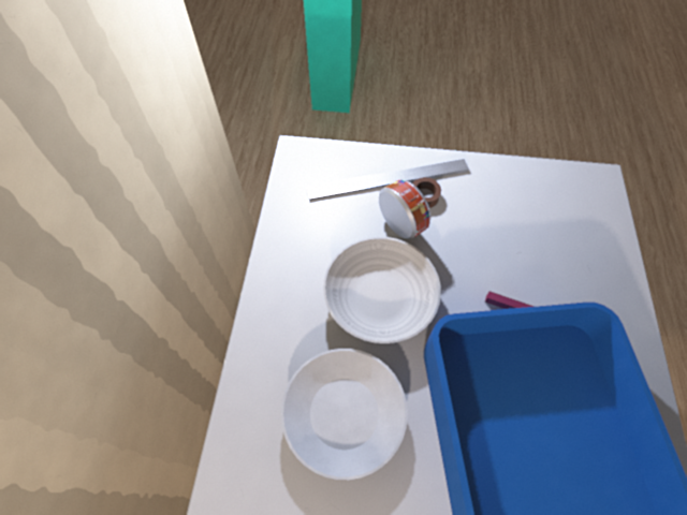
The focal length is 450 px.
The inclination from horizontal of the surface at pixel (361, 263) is 35 degrees.
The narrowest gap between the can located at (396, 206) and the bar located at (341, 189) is 0.041 meters.
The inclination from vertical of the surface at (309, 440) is 58 degrees.
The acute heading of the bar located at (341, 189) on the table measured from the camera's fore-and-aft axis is 77 degrees.
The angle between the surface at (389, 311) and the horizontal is 0 degrees.
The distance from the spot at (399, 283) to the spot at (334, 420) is 0.208 meters.
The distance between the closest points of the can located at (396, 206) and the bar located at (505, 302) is 0.123 meters.
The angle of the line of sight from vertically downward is 29 degrees.
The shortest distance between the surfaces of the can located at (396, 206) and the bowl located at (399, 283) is 0.013 meters.
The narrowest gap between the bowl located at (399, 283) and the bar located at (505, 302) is 0.071 meters.
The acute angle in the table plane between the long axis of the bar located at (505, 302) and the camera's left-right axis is 22 degrees.
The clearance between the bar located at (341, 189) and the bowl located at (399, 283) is 0.112 meters.
